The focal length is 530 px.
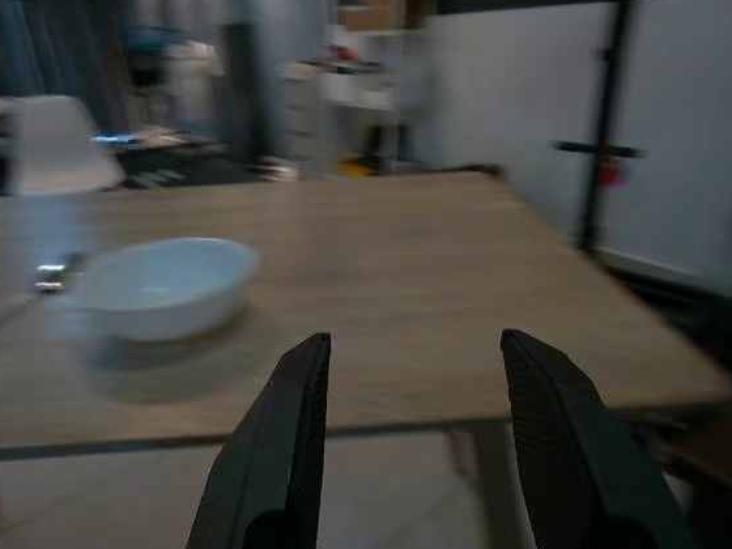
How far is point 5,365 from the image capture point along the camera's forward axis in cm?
39.3

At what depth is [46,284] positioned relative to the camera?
50.6 centimetres

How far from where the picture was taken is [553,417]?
0.260 feet

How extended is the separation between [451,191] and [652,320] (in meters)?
0.436

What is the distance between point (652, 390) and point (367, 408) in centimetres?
19.2

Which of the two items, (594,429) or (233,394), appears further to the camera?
(233,394)

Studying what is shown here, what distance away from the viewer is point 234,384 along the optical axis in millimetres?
364

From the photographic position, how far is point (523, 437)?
0.307 ft

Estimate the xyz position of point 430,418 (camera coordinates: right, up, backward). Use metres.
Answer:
(0.039, -0.088, -0.327)

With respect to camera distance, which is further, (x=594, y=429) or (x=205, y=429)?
(x=205, y=429)

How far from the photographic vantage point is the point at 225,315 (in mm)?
437

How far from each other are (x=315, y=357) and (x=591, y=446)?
4.6 centimetres

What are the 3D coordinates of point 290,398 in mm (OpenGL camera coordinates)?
(-11, -19, -82)

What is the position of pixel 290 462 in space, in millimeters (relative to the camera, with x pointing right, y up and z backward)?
(-10, -25, -70)

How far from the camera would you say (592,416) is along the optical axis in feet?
0.253

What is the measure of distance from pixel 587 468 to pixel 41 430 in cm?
34.8

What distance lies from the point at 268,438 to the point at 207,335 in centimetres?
37.1

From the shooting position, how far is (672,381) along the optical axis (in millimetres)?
371

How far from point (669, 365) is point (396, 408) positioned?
20.6 cm

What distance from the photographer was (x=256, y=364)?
387mm
